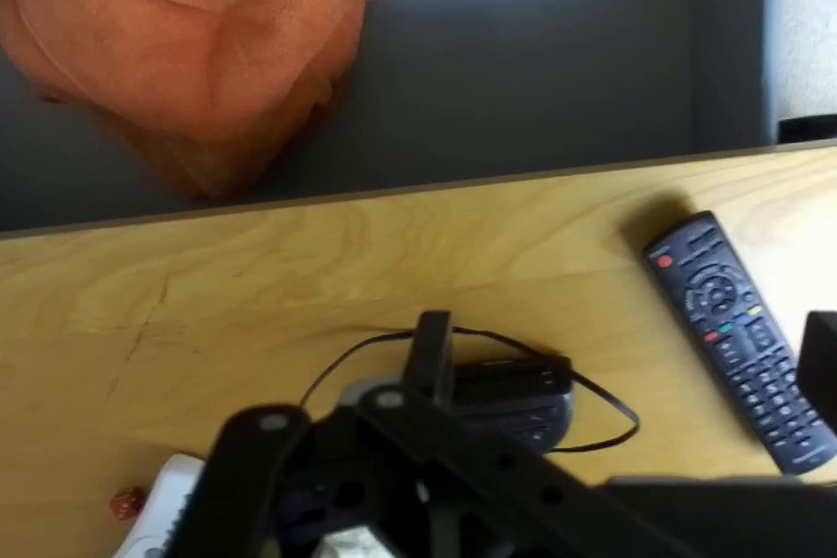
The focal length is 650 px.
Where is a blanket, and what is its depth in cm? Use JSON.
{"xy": [195, 53], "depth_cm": 46.9}
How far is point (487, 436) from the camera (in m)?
0.098
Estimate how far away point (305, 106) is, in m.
0.514
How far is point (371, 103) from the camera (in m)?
0.612
